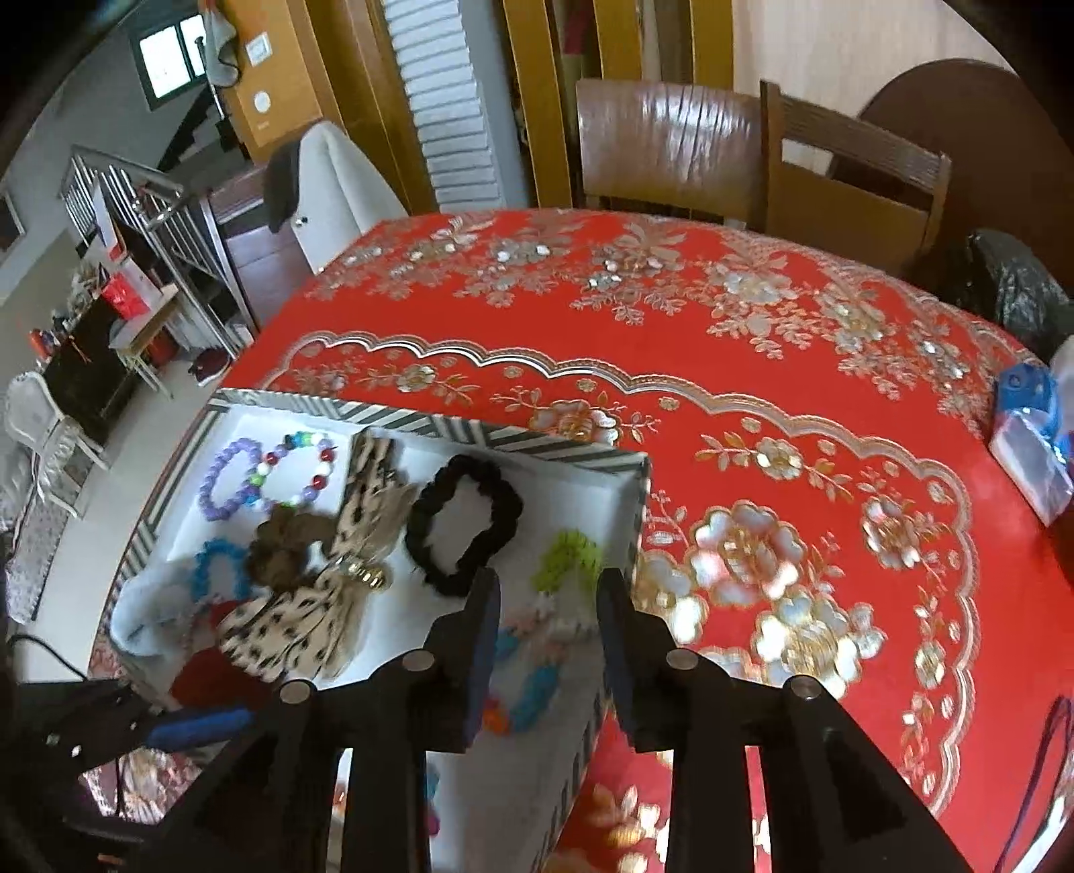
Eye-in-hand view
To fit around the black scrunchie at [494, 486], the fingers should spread 6 centimetres.
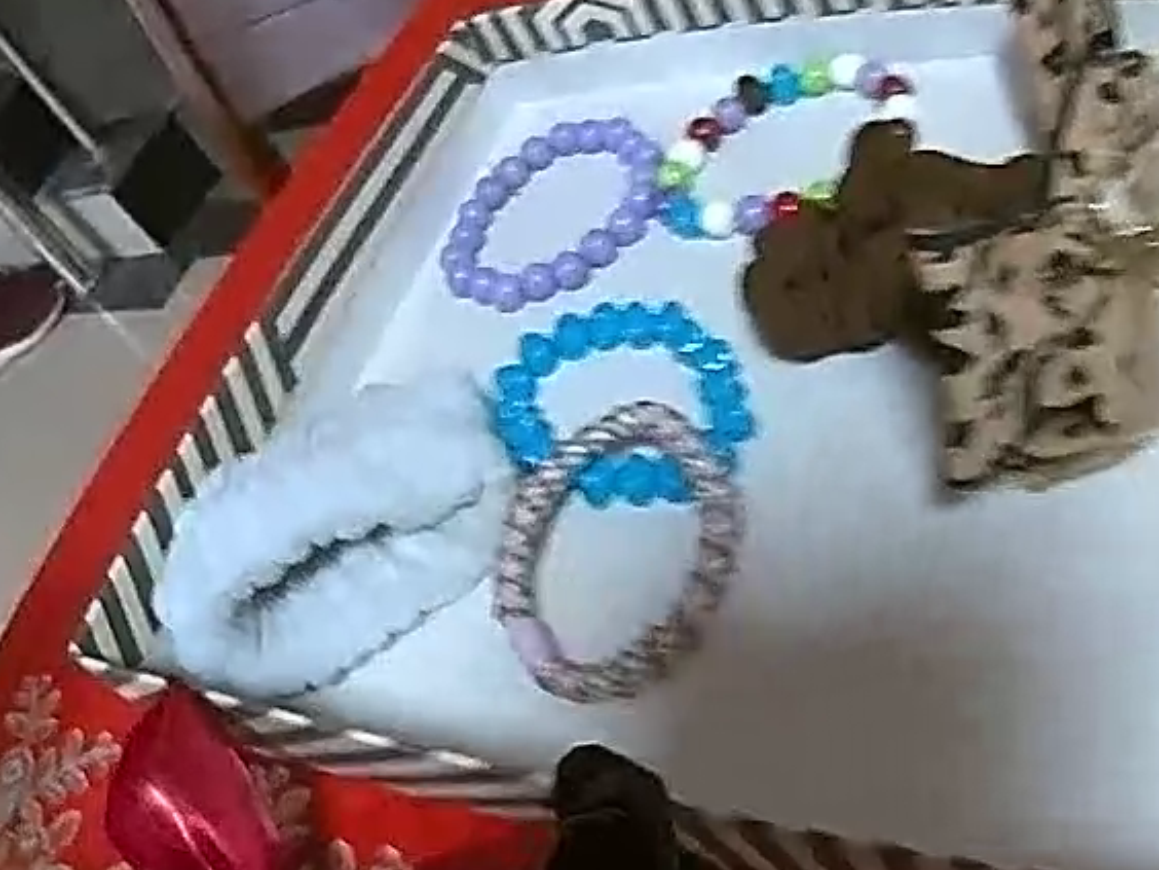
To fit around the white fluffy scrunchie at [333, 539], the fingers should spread 5 centimetres.
